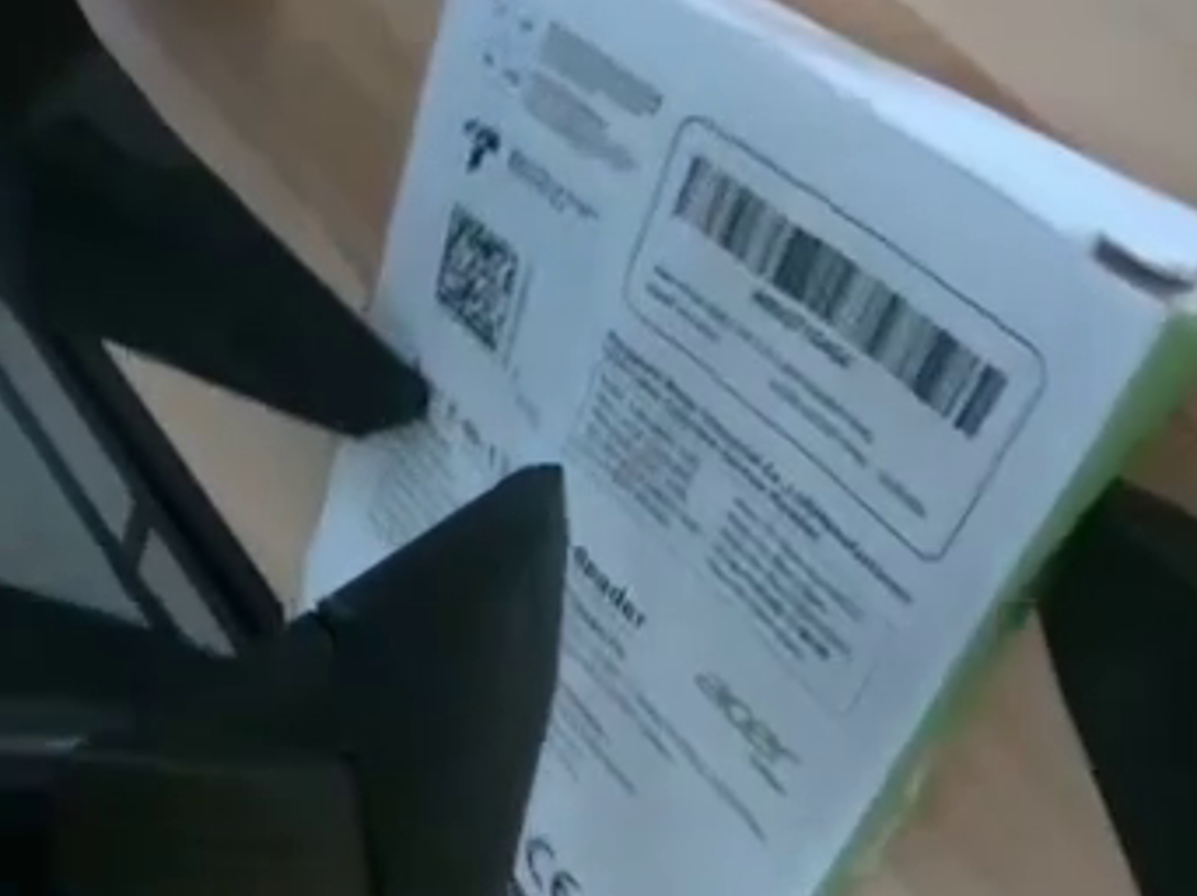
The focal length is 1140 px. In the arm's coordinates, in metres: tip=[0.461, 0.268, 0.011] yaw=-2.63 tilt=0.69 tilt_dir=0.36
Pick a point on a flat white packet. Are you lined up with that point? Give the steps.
Flat white packet: at (754, 463)
Going straight down, the gripper lands at: (829, 530)
Gap right in the picture ≈ -0.010 m
Gap up in the picture ≈ 0.005 m
Picture right, in the arm's axes = (cos(yaw), sin(yaw)) = (cos(-2.63), sin(-2.63)) = (-0.872, -0.490)
Picture up, in the arm's axes = (-sin(yaw), cos(yaw)) = (0.490, -0.872)
Move = gap right · picture right + gap up · picture up = -0.010 · (-0.872, -0.490) + 0.005 · (0.490, -0.872) = (0.011, 0.001) m
Target = tip + move = (0.461, 0.268) + (0.011, 0.001) = (0.472, 0.269) m
Length of the move = √(0.011² + 0.001²) = 0.011 m
Lined up (within 0.02 m)? 0.011 < 0.02, so yes
